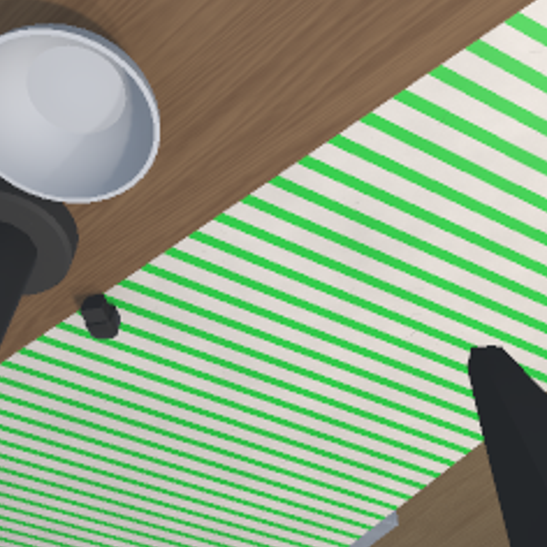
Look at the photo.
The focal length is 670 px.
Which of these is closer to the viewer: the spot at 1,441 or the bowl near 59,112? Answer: the bowl near 59,112
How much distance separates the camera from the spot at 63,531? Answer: 28.2 inches
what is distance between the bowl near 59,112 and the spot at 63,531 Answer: 19.7 inches
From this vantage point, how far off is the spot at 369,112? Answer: 14.6 inches
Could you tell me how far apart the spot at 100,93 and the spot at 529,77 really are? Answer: 9.4 inches
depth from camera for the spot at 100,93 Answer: 14.1 inches
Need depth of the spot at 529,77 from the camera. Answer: 14.1 inches
